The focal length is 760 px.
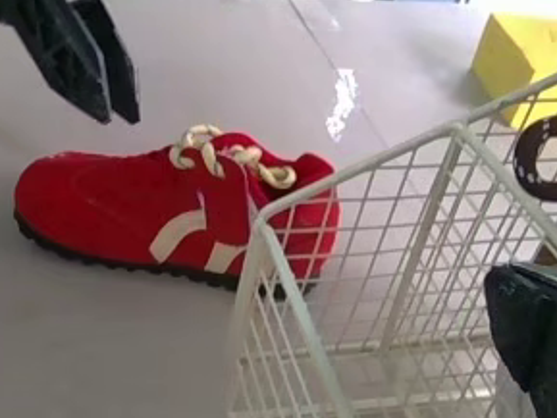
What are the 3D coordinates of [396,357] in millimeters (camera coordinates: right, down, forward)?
(51, 68, 353)

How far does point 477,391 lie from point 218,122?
0.789 ft

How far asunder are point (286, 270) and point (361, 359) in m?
0.111

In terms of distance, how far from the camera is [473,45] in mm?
661

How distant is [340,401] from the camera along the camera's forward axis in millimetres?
229

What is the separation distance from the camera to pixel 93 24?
371mm

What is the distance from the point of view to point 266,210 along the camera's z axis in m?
0.257

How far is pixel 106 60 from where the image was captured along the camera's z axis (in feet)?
1.243

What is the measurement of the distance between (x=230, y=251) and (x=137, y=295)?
0.051 metres

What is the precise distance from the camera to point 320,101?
546 millimetres

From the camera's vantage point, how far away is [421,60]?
624 millimetres

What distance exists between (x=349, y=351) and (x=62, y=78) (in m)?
0.184

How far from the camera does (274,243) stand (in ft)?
0.847

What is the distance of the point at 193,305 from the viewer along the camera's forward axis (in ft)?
1.197

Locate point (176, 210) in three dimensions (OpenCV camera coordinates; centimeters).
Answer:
(-4.9, 0.1, 35.2)

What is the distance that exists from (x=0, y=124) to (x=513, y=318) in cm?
40.5

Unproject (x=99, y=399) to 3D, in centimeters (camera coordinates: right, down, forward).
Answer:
(-7.6, 8.0, 30.8)
